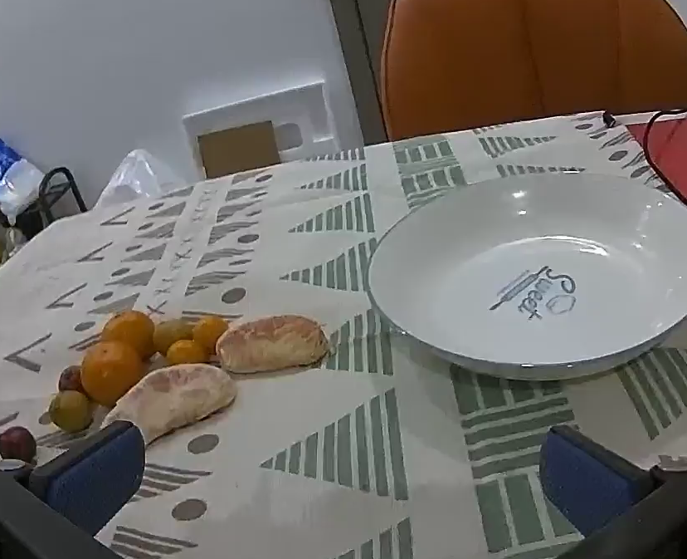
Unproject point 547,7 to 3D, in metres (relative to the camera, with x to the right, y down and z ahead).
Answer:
(0.305, -0.406, 0.830)

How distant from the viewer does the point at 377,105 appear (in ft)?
6.062

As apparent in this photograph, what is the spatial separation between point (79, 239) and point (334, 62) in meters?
1.315

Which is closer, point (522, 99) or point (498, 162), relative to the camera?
point (498, 162)

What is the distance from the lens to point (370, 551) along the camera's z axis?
0.831 feet

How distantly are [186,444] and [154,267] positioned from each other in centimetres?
24.5

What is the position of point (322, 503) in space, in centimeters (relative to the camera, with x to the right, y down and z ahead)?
(-1.0, 10.6, 28.2)

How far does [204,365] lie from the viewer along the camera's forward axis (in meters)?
0.371

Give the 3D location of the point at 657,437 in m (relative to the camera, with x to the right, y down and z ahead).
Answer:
(0.150, 0.075, 0.263)

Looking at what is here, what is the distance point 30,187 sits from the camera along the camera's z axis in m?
1.899

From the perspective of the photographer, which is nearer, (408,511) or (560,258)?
(408,511)

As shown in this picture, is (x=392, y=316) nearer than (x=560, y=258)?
Yes

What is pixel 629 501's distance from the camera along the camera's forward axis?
9.0 cm

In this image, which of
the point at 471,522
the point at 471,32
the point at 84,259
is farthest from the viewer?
the point at 471,32

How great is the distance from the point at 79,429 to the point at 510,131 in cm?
49.3

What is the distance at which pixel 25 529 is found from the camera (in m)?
0.068

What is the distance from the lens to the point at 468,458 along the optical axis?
28.5cm

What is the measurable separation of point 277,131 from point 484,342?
1641mm

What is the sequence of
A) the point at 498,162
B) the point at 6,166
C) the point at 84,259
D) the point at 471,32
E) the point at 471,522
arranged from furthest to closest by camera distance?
the point at 6,166 → the point at 471,32 → the point at 84,259 → the point at 498,162 → the point at 471,522

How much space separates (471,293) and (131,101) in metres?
1.782

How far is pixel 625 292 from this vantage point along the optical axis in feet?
1.142

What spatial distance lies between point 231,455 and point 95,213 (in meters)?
0.492

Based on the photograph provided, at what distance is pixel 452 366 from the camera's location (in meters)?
0.343
